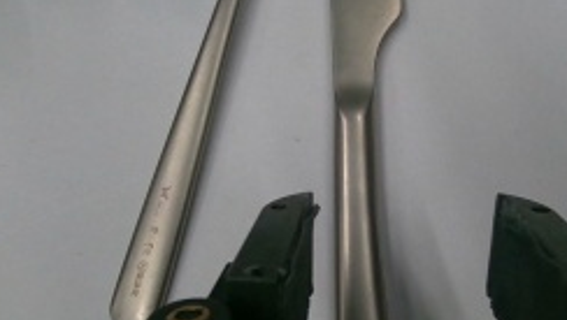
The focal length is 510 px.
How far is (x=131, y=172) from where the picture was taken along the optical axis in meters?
0.15

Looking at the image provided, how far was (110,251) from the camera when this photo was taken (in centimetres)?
14.3

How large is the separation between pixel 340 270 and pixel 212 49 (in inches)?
2.97

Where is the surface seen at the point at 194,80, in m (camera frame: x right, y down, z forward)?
(-0.025, -0.023, 0.154)

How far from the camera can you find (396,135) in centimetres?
13.8

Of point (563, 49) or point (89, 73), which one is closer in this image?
point (563, 49)

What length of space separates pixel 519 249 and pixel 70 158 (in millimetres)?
124

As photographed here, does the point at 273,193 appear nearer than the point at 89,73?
Yes

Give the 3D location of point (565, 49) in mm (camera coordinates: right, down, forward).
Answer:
(81, -32, 137)

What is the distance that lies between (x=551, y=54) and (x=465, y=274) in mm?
68

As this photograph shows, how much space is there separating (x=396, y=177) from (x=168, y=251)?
0.210 feet

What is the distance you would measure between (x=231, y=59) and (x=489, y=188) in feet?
0.27

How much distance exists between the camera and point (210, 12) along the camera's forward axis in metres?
0.16

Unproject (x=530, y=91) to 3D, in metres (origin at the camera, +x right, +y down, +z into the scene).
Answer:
(0.069, -0.019, 0.135)

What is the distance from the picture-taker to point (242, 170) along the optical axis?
0.14 meters

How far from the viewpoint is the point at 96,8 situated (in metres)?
0.17

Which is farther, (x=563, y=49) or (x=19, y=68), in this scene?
(x=19, y=68)

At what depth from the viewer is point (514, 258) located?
8.2cm

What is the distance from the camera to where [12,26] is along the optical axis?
0.561ft

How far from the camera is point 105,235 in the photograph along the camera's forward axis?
0.14 metres
